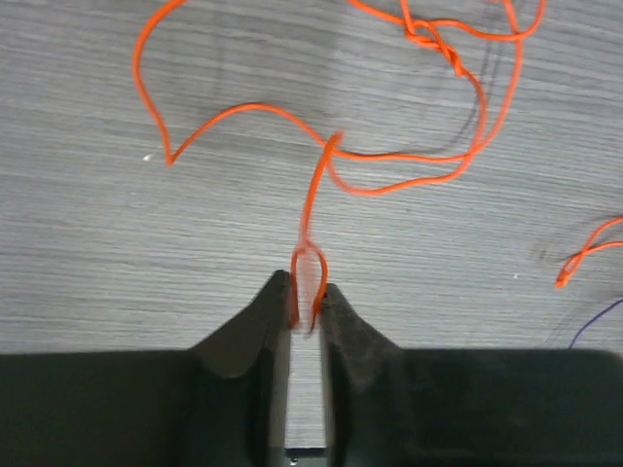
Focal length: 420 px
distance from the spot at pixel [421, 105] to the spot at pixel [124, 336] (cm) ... 19.2
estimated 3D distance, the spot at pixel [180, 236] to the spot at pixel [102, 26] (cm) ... 9.1
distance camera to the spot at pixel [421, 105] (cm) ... 17.7
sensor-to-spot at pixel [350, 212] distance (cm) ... 20.3
